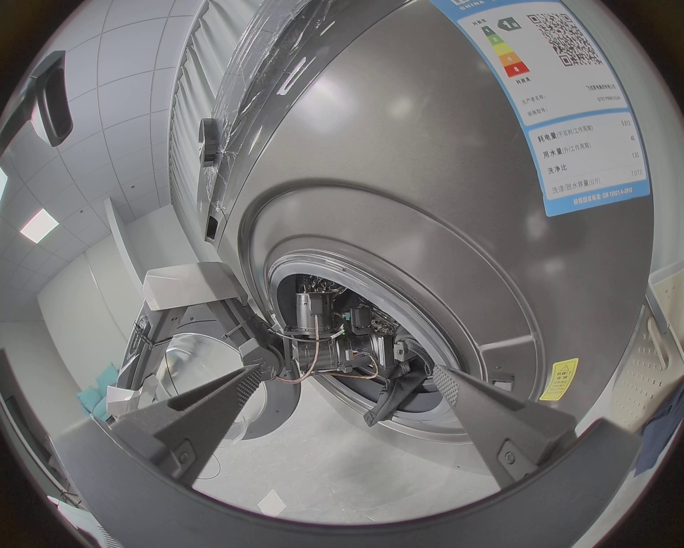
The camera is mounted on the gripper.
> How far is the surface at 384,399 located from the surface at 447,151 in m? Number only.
0.320
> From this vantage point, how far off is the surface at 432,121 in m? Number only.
0.061
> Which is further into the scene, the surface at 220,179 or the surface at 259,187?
surface at 220,179
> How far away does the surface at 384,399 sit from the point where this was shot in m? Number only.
0.259
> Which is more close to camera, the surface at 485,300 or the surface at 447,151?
surface at 447,151
